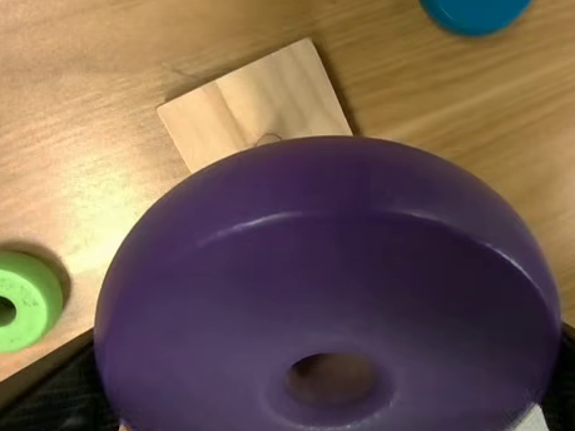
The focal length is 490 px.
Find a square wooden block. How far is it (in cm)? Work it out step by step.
Position in the image: (253, 112)
Edge pixels: (179, 151), (331, 85)
Apparent size = √((331 − 179)² + (151 − 85)²) = 166 px
True size ≈ 8.3 cm
Depth = focal length × true size / apparent size = 490 × 8.3 / 166 = 24.5 cm
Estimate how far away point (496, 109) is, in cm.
29.0
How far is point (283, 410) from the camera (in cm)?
8.1
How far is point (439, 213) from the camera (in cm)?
6.7
